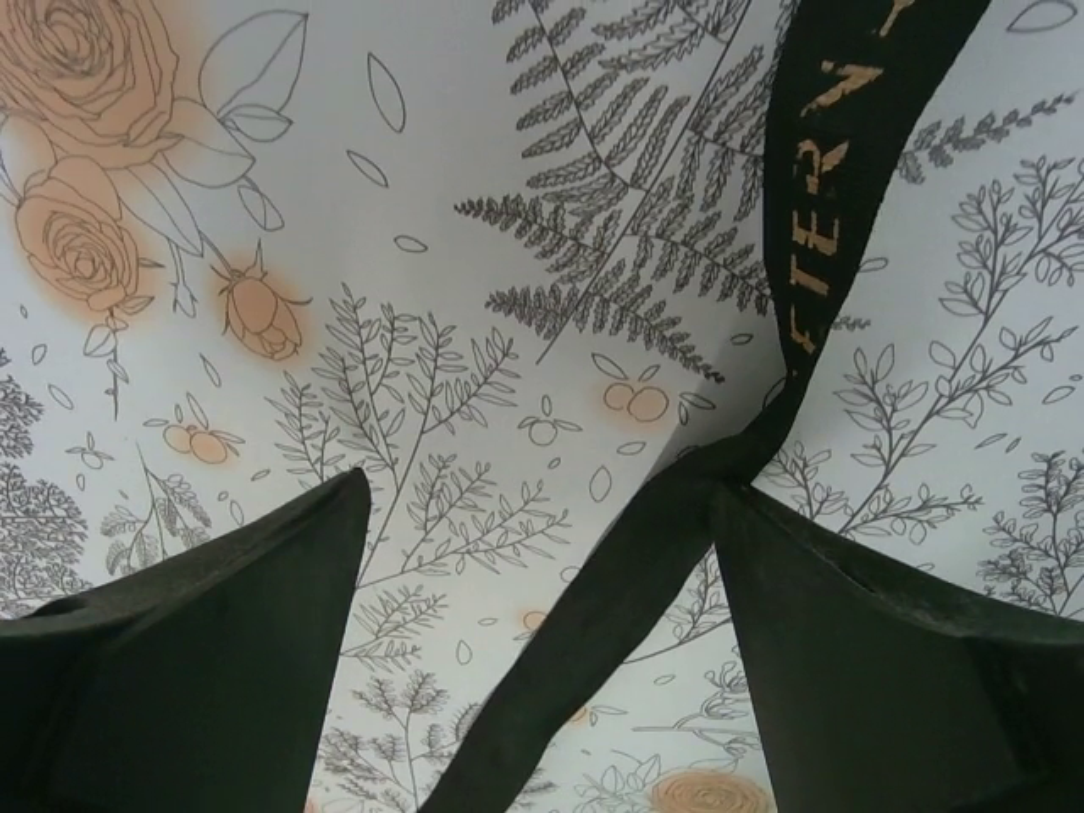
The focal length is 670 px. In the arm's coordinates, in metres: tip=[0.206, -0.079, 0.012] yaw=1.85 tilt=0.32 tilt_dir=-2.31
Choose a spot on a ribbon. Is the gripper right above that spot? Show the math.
Ribbon: at (678, 510)
Where the gripper would land: (542, 472)
Error right in the picture ≈ 0.031 m
Error up in the picture ≈ -0.007 m
Picture right, in the arm's axes = (cos(yaw), sin(yaw)) = (cos(1.85), sin(1.85)) = (-0.276, 0.961)
Picture up, in the arm's axes = (-sin(yaw), cos(yaw)) = (-0.961, -0.276)
Move = error right · picture right + error up · picture up = 0.031 · (-0.276, 0.961) + (-0.007) · (-0.961, -0.276) = (-0.002, 0.032) m
New position = tip + move = (0.206, -0.079) + (-0.002, 0.032) = (0.204, -0.047) m
Length of the move = √((-0.002)² + 0.032²) = 0.032 m
Lined up (within 0.02 m)? 0.032 ≥ 0.02, so no
